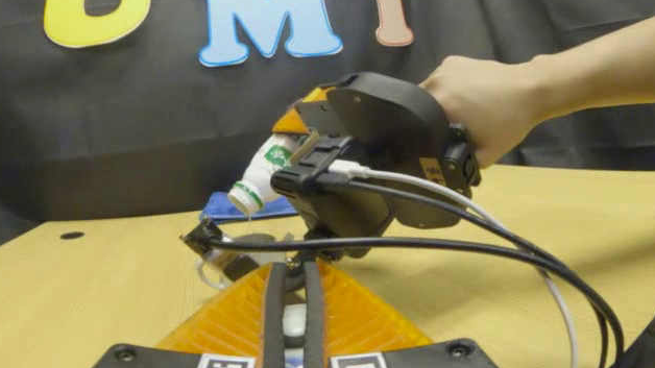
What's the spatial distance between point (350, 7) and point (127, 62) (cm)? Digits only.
64.9
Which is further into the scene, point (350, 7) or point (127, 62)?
point (350, 7)
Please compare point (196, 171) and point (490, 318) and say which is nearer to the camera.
point (490, 318)
